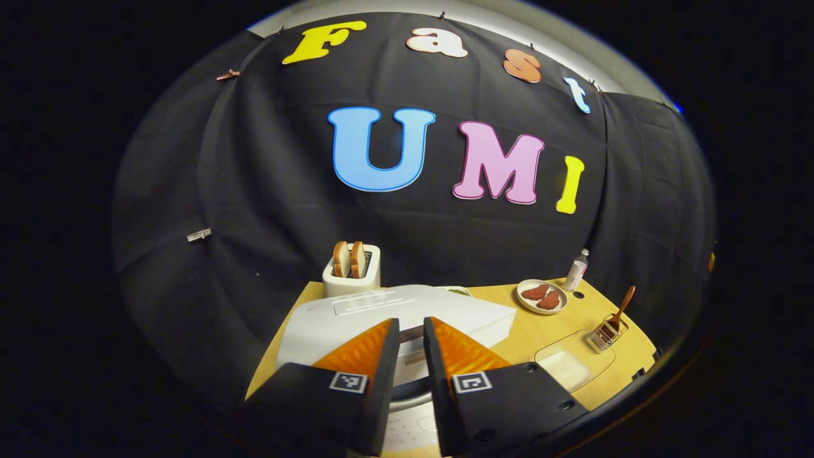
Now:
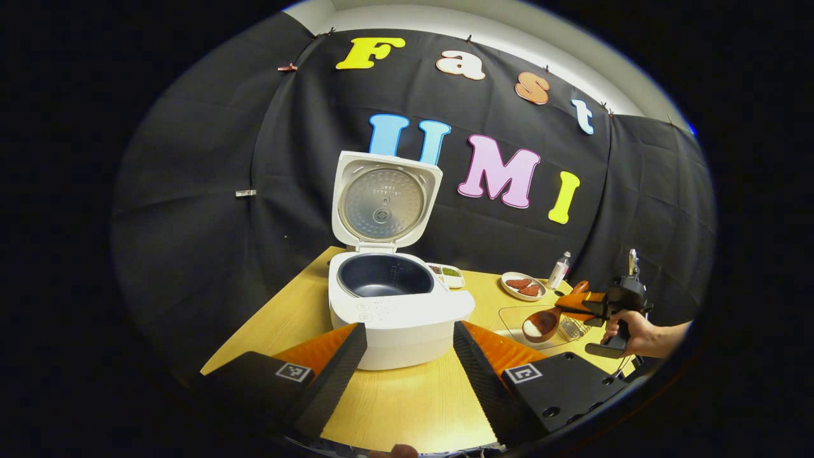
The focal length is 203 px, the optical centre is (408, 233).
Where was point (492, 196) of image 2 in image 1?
[495, 194]
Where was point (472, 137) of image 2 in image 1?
[463, 125]
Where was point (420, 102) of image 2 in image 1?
[392, 88]
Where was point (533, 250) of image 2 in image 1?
[543, 249]
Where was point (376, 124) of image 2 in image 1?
[338, 121]
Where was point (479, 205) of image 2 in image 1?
[480, 208]
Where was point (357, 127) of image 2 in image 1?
[314, 129]
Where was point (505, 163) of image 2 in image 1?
[505, 153]
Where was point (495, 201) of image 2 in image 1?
[499, 201]
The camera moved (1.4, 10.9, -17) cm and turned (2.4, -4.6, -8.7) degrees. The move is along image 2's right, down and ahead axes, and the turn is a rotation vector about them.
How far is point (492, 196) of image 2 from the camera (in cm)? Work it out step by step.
Same point in image 1: (495, 194)
Lens distortion: too large to triangulate
Depth by eye ≈ 79.4 cm
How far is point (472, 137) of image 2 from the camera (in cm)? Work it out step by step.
Same point in image 1: (463, 125)
Lens distortion: too large to triangulate
Depth by eye ≈ 71.6 cm
